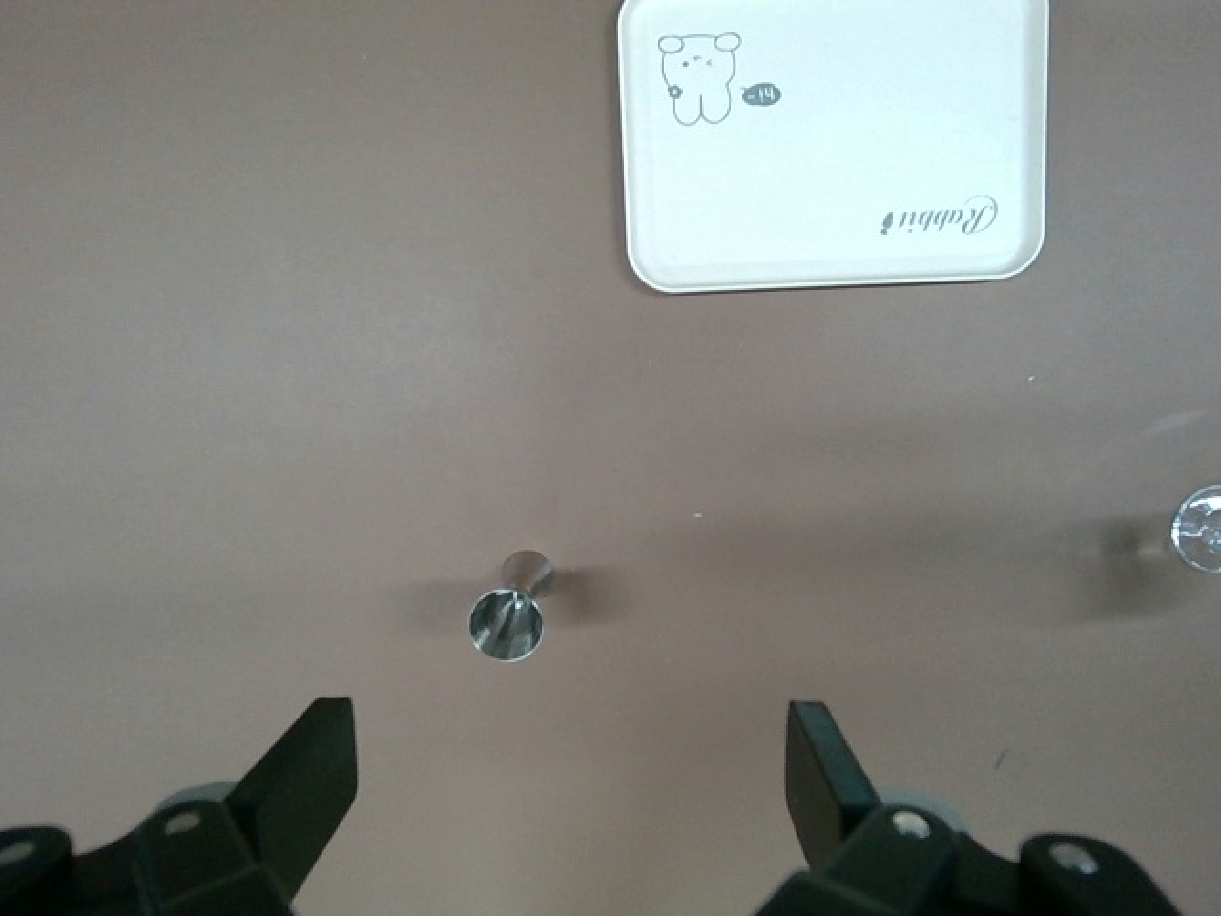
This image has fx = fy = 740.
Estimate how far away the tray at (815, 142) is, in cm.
54.4
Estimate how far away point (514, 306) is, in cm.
55.4
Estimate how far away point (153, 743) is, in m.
0.59
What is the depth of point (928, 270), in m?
0.55
